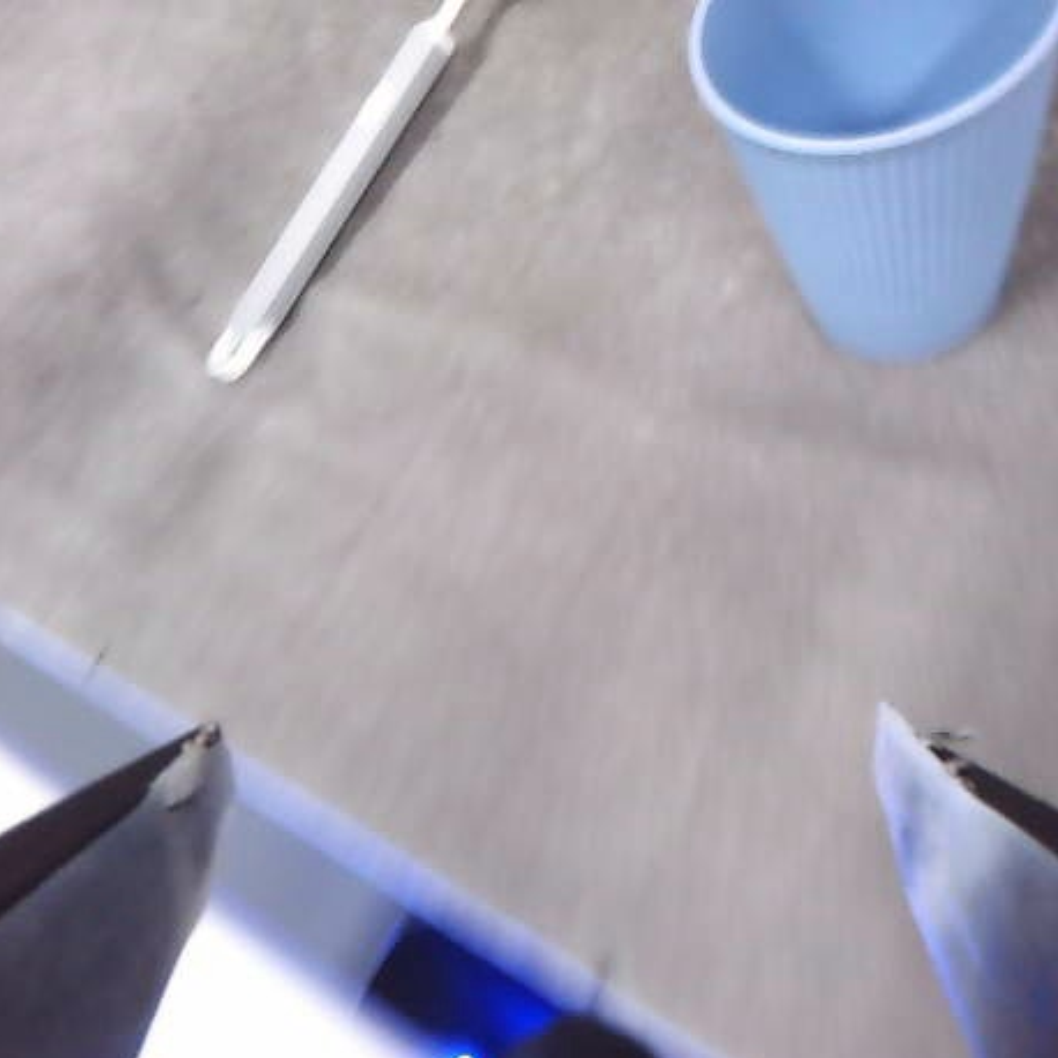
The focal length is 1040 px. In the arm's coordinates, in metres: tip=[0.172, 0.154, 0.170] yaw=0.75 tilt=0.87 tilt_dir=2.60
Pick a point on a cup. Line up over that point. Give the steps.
Cup: pixel (885, 172)
Spot straight below the gripper: (750, 909)
Error right in the picture ≈ 0.055 m
Error up in the picture ≈ 0.134 m
Picture right, in the arm's axes = (cos(yaw), sin(yaw)) = (cos(0.75), sin(0.75)) = (0.732, 0.682)
Picture up, in the arm's axes = (-sin(yaw), cos(yaw)) = (-0.682, 0.732)
Move = error right × picture right + error up × picture up = 0.055 × (0.732, 0.682) + 0.134 × (-0.682, 0.732) = (-0.051, 0.136) m
Target = tip + move = (0.172, 0.154) + (-0.051, 0.136) = (0.121, 0.290) m
Distance to move = √((-0.051)² + 0.136²) = 0.145 m
Lined up before moving (within 0.02 m)? 0.145 ≥ 0.02, so no
